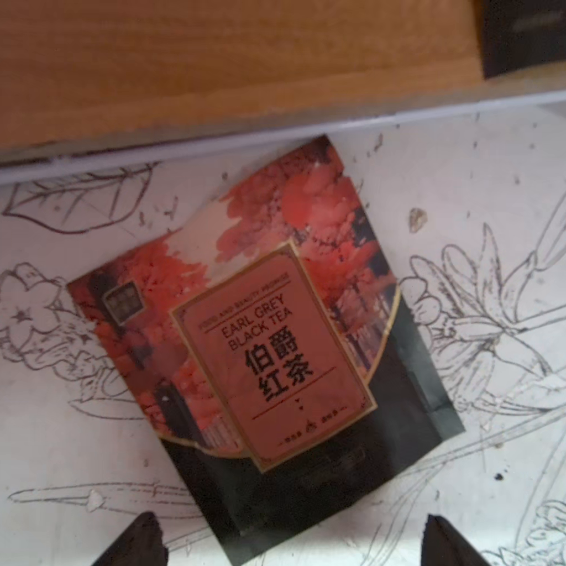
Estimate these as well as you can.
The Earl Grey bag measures 0.077 metres across.
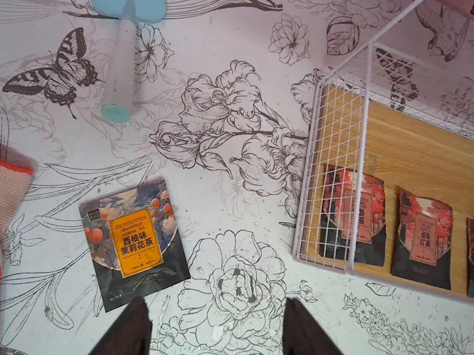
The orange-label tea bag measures 0.037 metres across.
